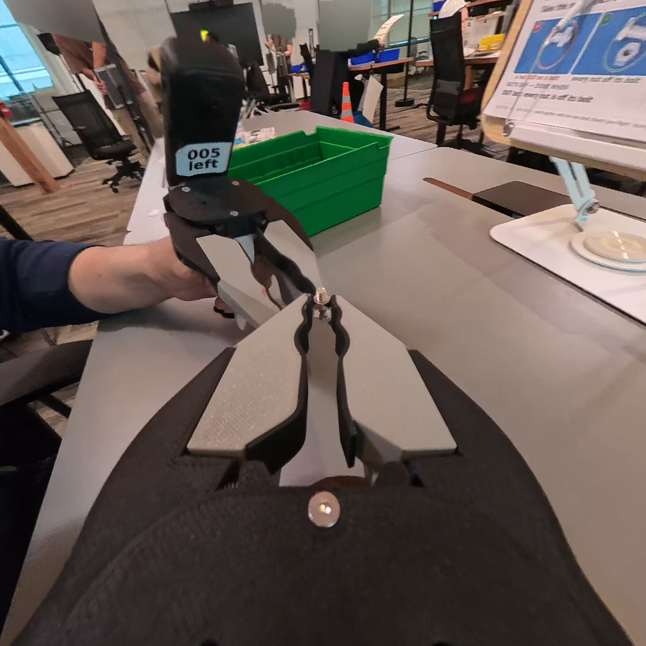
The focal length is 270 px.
Input: Estimate the camera's range to the spot at (189, 46). In centimetres, please.
Output: approximately 14.7 cm
Input: What's the camera depth reading for the spot at (291, 115) in centimetres?
Output: approximately 136.0 cm
Input: Estimate the real-world distance between the spot at (617, 63) and the spot at (189, 46). In centimetres, please.
Output: approximately 30.9 cm
Input: i need the depth for the spot at (509, 197)
In centimetres, please.
Output: approximately 44.3 cm
Input: Need depth of the spot at (367, 510) from the camera. In centimetres, please.
Output: approximately 4.9 cm
